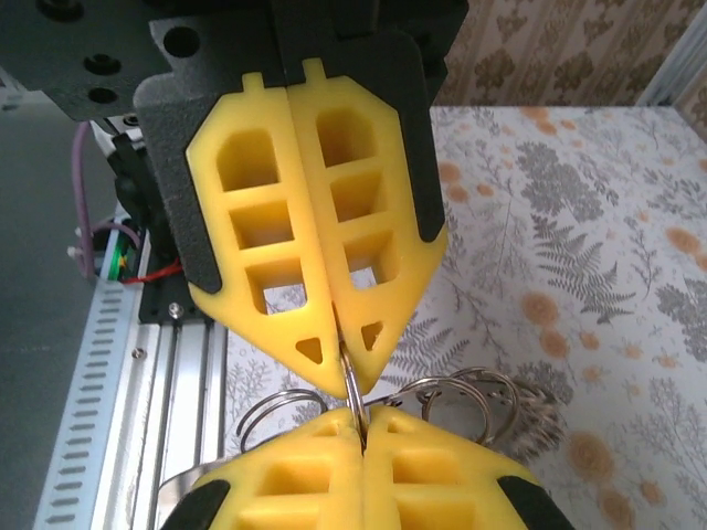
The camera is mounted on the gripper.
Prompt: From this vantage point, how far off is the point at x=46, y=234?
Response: 458 mm

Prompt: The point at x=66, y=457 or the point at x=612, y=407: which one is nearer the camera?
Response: the point at x=66, y=457

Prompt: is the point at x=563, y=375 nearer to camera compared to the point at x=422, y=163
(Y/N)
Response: N

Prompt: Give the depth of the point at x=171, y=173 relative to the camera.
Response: 75 mm

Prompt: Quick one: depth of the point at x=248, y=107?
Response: 75 mm

